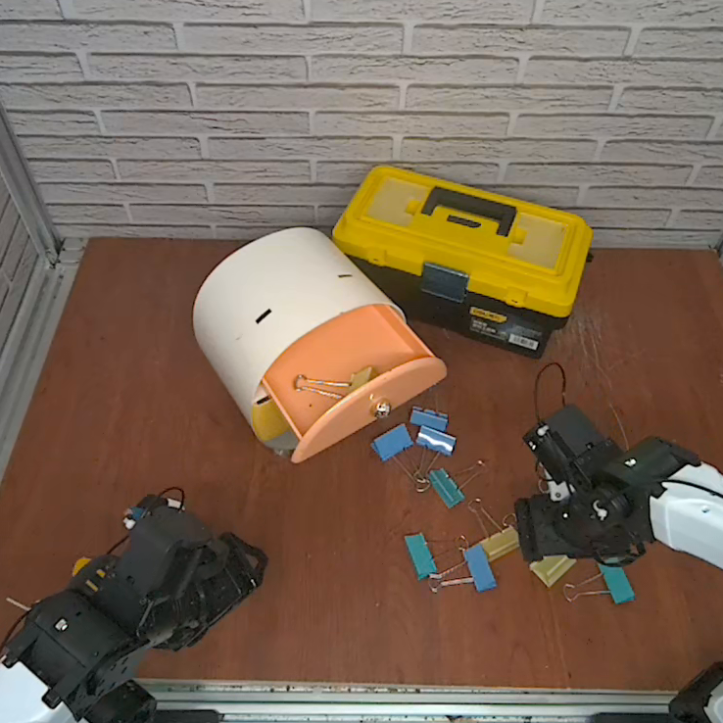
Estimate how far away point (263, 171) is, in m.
1.157
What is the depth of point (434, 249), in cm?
101.5
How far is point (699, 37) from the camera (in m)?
0.975
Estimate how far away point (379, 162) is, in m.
1.127
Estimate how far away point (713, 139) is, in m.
1.110
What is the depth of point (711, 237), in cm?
124.5
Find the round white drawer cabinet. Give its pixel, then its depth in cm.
(266, 287), 89.6 cm
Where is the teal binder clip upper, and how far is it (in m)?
(446, 486), 0.940 m
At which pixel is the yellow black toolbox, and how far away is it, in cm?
(505, 274), 97.8 cm
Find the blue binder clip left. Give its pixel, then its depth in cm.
(397, 439), 98.6 cm
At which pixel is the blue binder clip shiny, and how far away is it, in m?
(439, 441), 0.979 m
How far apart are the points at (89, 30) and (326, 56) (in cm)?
32.5
